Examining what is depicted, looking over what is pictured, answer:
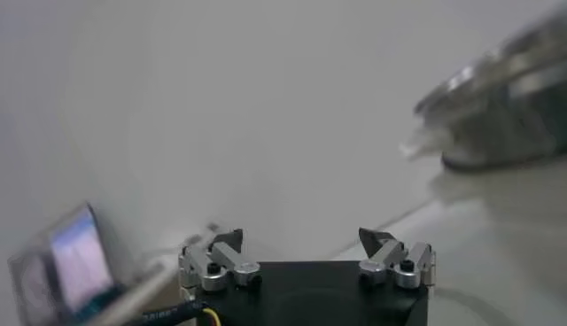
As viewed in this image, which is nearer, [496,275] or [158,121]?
[496,275]

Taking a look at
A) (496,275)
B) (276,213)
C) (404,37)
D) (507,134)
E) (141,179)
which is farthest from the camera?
(141,179)

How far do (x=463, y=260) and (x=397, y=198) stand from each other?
26.4cm

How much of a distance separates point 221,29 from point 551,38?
0.605m

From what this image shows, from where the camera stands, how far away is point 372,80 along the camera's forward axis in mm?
641

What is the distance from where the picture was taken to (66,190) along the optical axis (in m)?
0.854

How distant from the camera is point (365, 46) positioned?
24.92 inches

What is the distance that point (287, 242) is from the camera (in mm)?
739

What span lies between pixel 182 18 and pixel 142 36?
0.387ft

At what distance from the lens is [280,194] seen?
724 millimetres

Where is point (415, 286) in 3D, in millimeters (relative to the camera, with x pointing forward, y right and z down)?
(151, 69, 62)

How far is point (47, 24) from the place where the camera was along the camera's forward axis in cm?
77.6

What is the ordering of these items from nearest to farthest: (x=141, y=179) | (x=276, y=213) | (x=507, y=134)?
1. (x=507, y=134)
2. (x=276, y=213)
3. (x=141, y=179)

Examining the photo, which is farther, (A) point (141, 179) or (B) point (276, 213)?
(A) point (141, 179)

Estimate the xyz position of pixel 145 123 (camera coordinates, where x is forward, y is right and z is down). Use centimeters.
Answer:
(76.9, -36.4, -11.7)

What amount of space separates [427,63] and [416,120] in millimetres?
119

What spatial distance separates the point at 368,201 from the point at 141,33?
2.283 ft

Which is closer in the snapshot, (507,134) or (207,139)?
(507,134)

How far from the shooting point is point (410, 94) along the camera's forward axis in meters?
0.630

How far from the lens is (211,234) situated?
76.2 centimetres

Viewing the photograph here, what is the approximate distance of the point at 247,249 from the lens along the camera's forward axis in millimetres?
764

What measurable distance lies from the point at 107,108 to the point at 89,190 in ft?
0.817

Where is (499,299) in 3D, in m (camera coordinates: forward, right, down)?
(0.319, 0.238, 0.145)
